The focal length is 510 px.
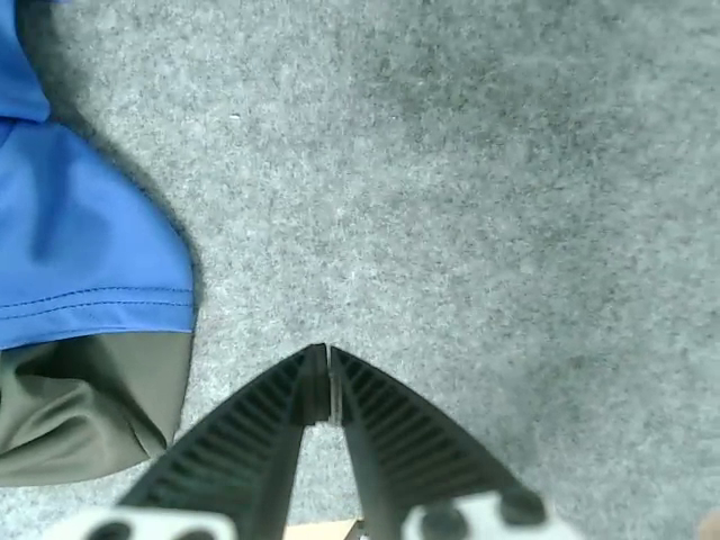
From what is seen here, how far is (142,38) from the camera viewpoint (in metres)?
0.189

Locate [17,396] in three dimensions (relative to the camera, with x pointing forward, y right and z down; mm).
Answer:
(191, -128, 47)

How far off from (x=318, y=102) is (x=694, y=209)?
0.159 m

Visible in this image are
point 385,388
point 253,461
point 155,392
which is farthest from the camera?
point 155,392

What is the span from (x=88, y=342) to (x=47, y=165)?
0.078 meters

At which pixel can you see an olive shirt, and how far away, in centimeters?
(79, 422), 21.1 centimeters

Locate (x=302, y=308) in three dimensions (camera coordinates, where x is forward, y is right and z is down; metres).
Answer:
(0.222, -0.024, 0.016)

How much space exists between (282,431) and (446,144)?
0.140 m

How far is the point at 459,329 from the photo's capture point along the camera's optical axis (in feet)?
0.741

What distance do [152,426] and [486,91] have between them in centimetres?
20.1

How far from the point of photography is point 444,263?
8.51 inches

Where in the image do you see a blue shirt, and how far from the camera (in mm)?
(79, 249), 192 mm

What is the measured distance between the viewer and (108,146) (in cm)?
20.0

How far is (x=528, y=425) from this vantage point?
9.48 inches

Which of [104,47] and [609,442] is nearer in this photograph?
[104,47]

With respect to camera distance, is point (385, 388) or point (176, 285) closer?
point (385, 388)

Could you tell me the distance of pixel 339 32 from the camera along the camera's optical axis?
188mm

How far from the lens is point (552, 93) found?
195mm

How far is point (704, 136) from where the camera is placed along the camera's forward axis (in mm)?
201
